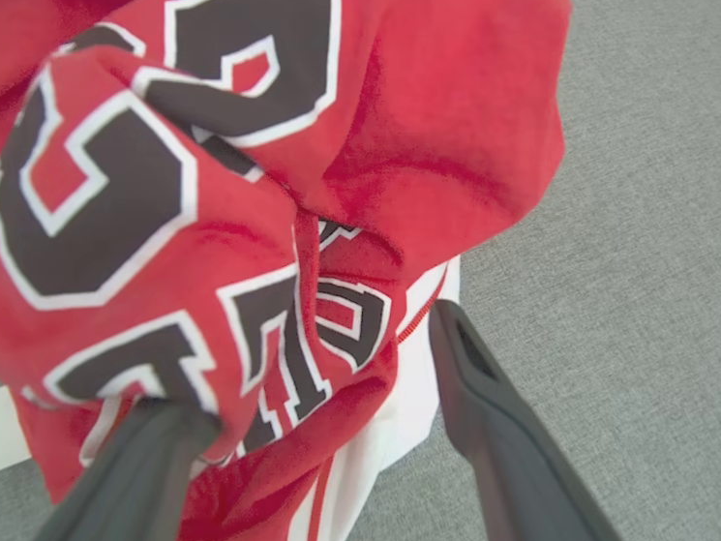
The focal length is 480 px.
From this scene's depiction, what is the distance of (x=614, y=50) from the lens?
0.233 metres

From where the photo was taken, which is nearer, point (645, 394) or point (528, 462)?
point (528, 462)

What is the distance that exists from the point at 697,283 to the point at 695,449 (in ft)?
0.211

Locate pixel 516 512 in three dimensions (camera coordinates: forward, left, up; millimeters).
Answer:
(65, -21, -33)

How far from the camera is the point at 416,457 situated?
0.519 ft

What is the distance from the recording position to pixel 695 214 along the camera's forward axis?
201 mm

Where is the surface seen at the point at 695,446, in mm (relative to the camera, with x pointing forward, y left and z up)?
(167, -118, -62)

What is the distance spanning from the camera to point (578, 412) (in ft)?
0.548

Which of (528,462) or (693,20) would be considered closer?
(528,462)

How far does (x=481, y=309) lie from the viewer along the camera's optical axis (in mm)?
176

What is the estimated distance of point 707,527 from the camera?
15.9cm

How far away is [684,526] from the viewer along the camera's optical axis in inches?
6.22

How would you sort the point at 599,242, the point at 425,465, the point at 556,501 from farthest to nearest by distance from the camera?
the point at 599,242
the point at 425,465
the point at 556,501

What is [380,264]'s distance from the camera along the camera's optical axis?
0.122 metres

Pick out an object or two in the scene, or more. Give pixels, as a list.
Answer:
- red jersey (246, 138)

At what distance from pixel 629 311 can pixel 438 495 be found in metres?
0.100

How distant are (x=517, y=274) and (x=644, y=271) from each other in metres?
0.052
